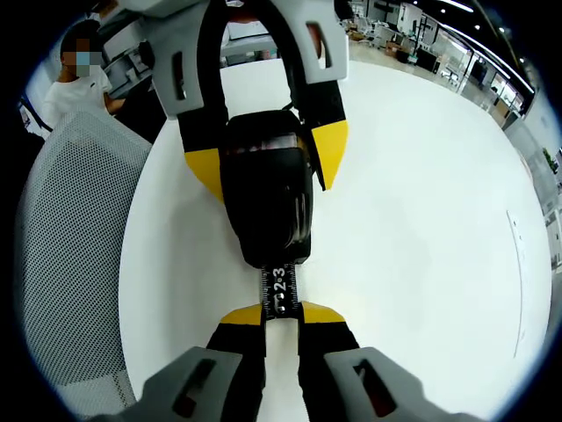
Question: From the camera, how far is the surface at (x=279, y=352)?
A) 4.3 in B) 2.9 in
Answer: A) 4.3 in

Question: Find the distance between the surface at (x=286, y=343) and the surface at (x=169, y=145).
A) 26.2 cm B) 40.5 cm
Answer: A) 26.2 cm

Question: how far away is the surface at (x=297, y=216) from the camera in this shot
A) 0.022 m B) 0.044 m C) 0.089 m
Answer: C) 0.089 m

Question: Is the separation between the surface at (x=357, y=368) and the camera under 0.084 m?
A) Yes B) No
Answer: A) Yes

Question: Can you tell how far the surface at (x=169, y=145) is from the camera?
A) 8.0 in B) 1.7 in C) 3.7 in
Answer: A) 8.0 in

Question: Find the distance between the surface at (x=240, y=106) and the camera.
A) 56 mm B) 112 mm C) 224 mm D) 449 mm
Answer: C) 224 mm

